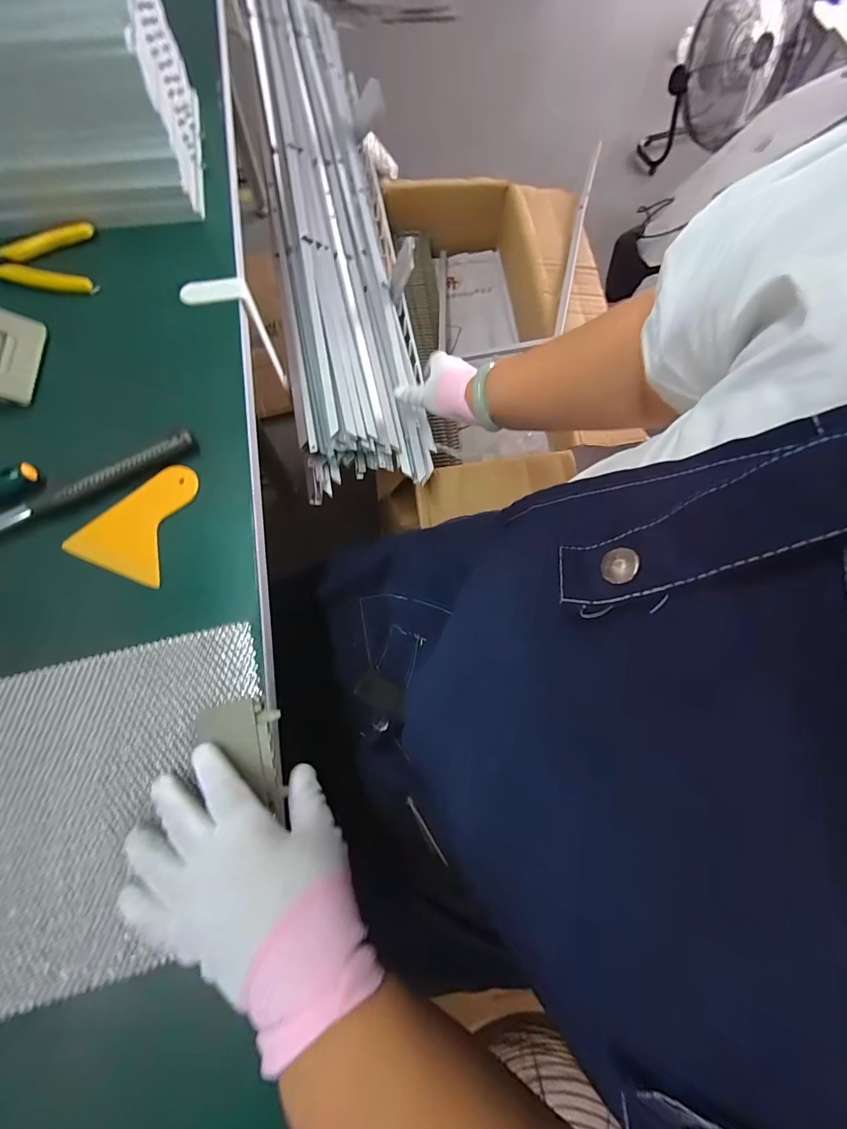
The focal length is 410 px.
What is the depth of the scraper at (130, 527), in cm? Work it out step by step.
Edges: (180, 465), (132, 582)
True size ~ 10.7 cm
Size in pixels = sqrt((180 - 132)**2 + (582 - 465)**2) = 126 px
Distance = focal length * true size / size in pixels = 410 * 10.7 / 126 = 34.8 cm
